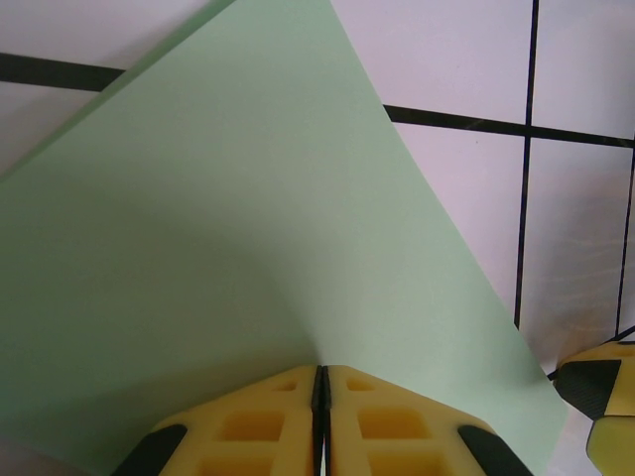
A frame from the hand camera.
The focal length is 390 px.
Which way is the paper at (228, 248) from the gripper, left or right?
=> left
Give the vertical distance between the gripper's pointing direction and the paper at (228, 248) in the hand-mounted camera view. Give it in meters.
=> up 0.037
